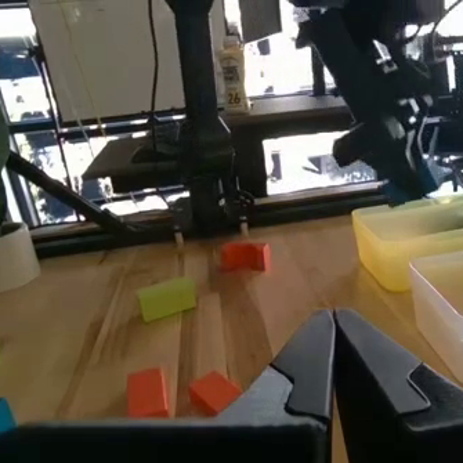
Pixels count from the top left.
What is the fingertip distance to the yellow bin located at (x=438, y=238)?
roughly 0.417 metres
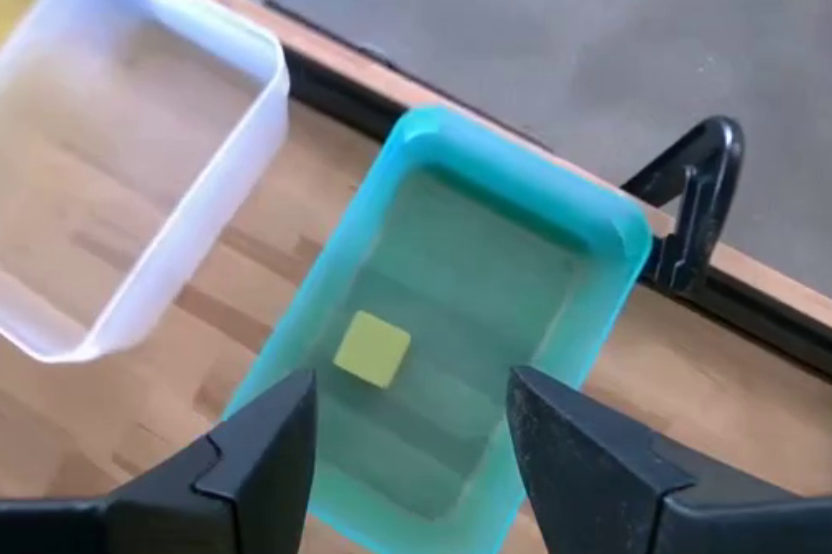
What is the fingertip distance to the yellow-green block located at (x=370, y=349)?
roughly 0.157 metres
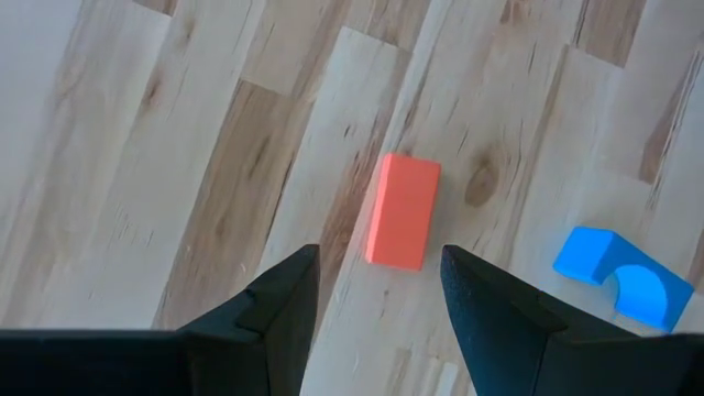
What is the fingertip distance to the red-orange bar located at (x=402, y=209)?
roughly 0.084 metres
